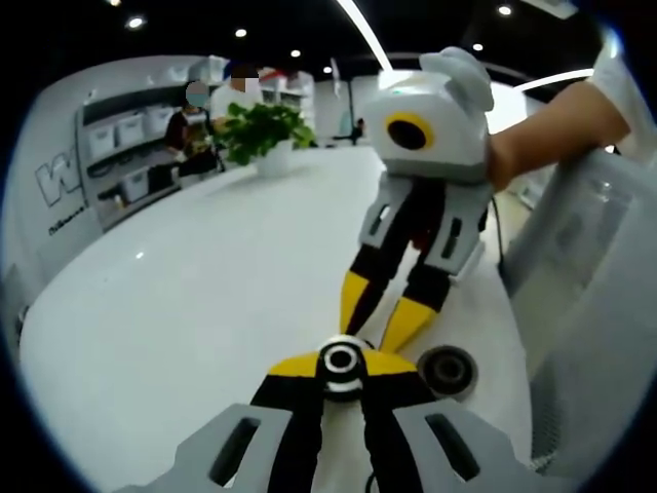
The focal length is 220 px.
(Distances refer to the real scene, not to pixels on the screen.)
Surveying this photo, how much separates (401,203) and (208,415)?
0.202 metres

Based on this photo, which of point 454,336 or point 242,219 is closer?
point 454,336

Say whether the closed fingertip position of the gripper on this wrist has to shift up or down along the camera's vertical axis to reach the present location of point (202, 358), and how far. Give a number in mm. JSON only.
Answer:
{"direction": "down", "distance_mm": 29}

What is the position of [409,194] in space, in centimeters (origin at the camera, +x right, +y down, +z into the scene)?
(5.2, -4.0, 14.5)

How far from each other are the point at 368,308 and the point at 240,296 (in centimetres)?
13.0

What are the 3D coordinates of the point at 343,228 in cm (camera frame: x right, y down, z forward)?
(1.1, -3.4, 31.6)

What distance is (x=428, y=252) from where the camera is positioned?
0.400ft

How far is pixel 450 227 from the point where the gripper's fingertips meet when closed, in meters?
0.098

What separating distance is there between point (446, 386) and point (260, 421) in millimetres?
99

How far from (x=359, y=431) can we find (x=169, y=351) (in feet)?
0.557

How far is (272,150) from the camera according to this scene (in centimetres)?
65.6

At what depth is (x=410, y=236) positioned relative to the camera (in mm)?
168

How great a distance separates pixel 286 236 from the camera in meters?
0.309

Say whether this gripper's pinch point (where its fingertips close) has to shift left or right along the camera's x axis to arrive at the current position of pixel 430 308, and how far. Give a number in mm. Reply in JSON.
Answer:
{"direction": "right", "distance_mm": 51}

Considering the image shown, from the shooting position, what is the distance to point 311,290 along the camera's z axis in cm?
20.7

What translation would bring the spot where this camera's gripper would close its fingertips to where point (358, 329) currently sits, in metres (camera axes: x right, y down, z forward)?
(0.013, -0.002, 0.037)

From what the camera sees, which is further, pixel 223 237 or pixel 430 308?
pixel 223 237

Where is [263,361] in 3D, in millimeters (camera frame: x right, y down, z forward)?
(-54, 81, 141)

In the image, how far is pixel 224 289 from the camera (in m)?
0.214

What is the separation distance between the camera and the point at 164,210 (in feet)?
1.909

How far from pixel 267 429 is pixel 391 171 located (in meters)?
0.167

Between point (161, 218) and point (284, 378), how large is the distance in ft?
2.229

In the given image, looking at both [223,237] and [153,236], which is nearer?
[223,237]

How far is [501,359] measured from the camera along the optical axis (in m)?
0.114

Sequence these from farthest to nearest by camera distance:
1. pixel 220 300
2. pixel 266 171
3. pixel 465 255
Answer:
1. pixel 266 171
2. pixel 220 300
3. pixel 465 255

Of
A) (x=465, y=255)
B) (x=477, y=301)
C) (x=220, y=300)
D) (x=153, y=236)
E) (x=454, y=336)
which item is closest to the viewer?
(x=465, y=255)

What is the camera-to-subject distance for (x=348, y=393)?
4.09 inches
